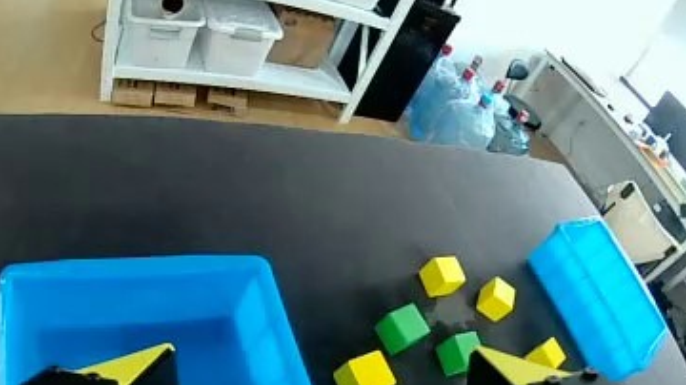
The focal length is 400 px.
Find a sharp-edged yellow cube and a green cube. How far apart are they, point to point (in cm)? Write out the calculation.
Sharp-edged yellow cube: pixel (441, 275), depth: about 37.5 cm
Green cube: pixel (403, 326), depth: about 31.4 cm
Offset in the image plane: about 5.9 cm
Depth offset = 37.5 - 31.4 = 6.1 cm
Straight-line distance = sqrt(offset in the image plane^2 + depth offset^2) = sqrt(5.9^2 + 6.1^2) = 8.5 cm
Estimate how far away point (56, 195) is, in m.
0.29
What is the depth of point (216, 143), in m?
0.41
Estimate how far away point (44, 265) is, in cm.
18.7
